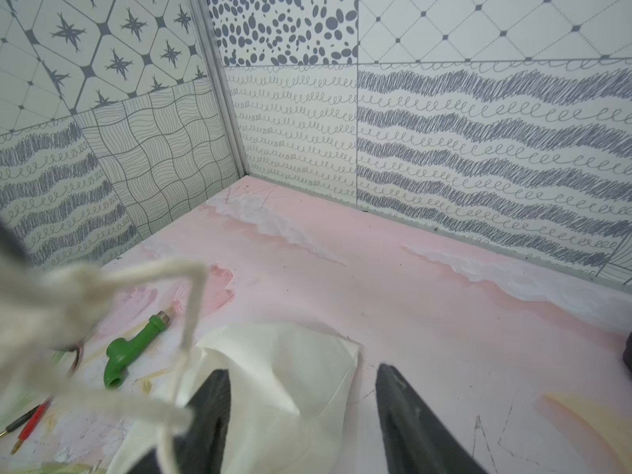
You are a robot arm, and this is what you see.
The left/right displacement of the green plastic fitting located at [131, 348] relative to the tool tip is 0.243 metres to the left.
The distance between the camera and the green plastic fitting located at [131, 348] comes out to 0.376 metres.
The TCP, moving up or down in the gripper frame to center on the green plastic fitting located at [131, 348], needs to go 0.219 metres down.
